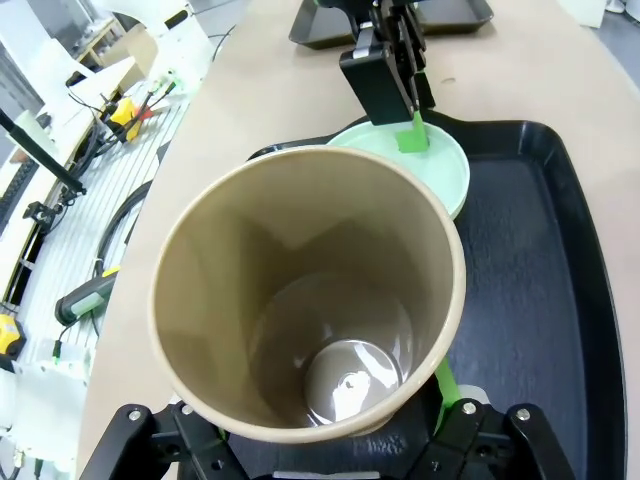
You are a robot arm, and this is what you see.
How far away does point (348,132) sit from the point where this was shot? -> 27.3cm
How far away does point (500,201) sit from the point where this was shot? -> 26.4cm
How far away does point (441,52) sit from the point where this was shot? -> 38.6cm
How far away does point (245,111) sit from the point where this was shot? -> 42.7cm
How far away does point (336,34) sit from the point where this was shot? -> 46.7cm
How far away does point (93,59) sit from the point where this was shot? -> 231.9cm
